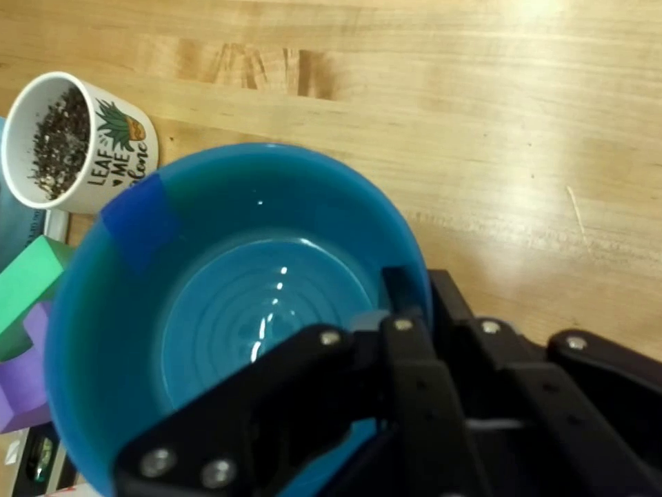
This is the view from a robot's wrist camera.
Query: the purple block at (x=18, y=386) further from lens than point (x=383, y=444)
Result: yes
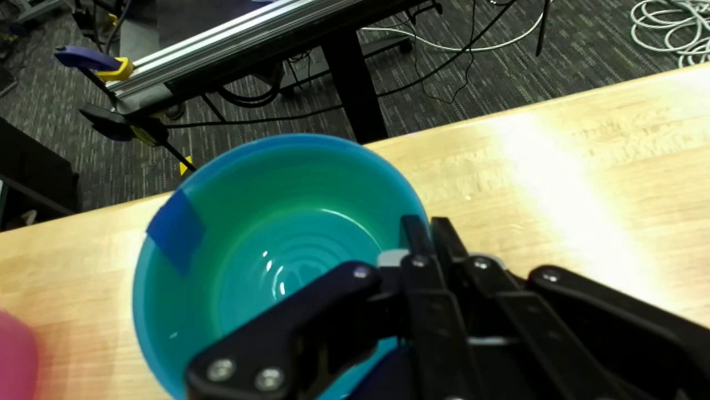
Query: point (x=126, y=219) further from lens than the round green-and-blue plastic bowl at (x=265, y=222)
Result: yes
